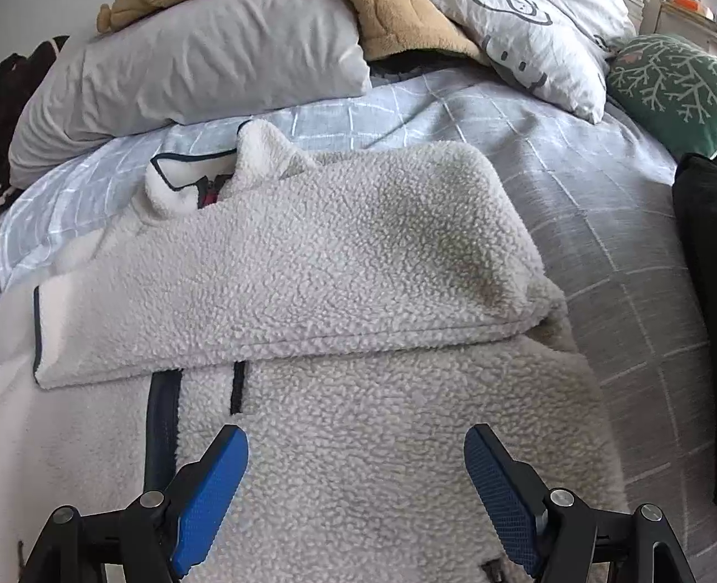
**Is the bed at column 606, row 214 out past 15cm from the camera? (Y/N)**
Y.

